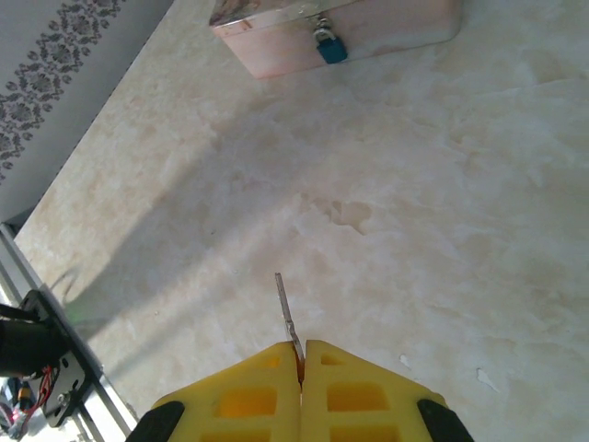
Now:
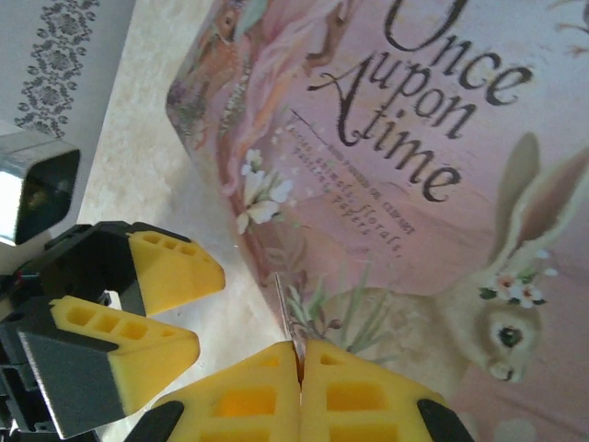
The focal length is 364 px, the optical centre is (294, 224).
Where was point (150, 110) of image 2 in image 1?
[199, 68]
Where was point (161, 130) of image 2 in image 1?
[211, 86]
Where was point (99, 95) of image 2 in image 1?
[126, 41]
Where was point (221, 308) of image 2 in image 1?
[265, 228]
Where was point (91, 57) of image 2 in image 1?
[130, 5]
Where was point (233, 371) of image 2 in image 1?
on the gripper
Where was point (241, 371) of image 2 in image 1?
on the gripper
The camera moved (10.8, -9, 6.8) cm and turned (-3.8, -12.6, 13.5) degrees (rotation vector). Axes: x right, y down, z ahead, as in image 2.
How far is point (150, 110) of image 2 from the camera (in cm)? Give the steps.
In image 1: (199, 68)
Lens distortion: small
With the camera's turn undone = (199, 68) rotated by (3.8, 12.6, -13.5) degrees = (243, 63)
Parallax in x = 243 - 150 = 93 px
Pixels from centre = 243 - 294 = -51 px
Depth = (focal length * move right - pixels from centre * move ahead) / parallax = (364 * 10.8 - (-51) * 6.8) / 93 = (3931.2 - (-346.8)) / 93 = 4278 / 93 = 46.0 cm
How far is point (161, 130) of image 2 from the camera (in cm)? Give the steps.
In image 1: (211, 86)
Lens distortion: small
With the camera's turn undone = (211, 86) rotated by (3.8, 12.6, -13.5) degrees = (258, 77)
Parallax in x = 258 - 161 = 97 px
Pixels from centre = 258 - 294 = -36 px
Depth = (focal length * move right - pixels from centre * move ahead) / parallax = (364 * 10.8 - (-36) * 6.8) / 97 = (3931.2 - (-244.8)) / 97 = 4176 / 97 = 43.1 cm
